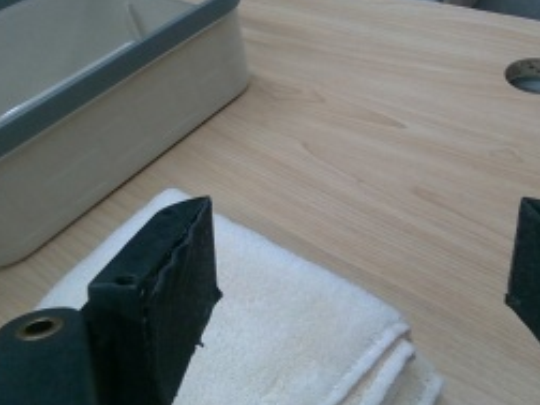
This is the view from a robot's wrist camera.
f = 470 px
quick q: point (408, 99) under 0.1 m from the cam? Yes or no?
no

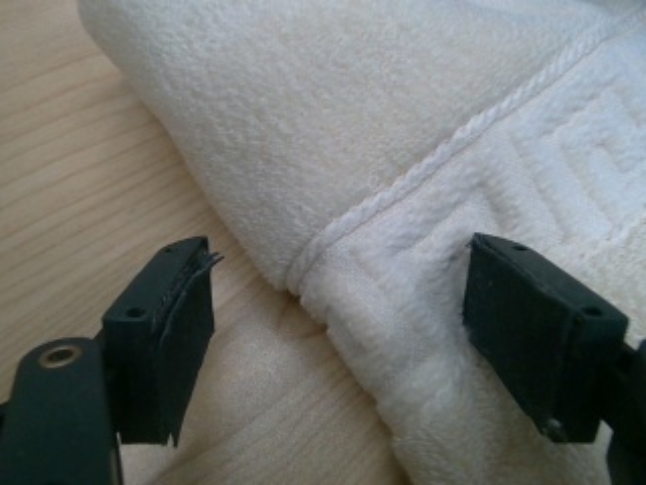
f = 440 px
quick q: point (529, 79) under 0.06 m from the cam? Yes or no?
no

